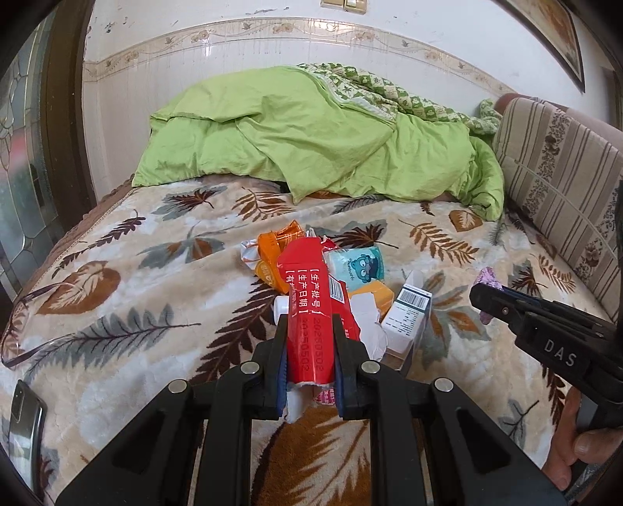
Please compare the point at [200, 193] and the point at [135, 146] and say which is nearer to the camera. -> The point at [200, 193]
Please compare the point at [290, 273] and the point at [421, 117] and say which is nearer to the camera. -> The point at [290, 273]
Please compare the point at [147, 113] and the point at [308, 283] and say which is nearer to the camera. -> The point at [308, 283]
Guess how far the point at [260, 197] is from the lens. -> Around 472 millimetres
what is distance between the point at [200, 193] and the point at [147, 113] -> Around 593 millimetres
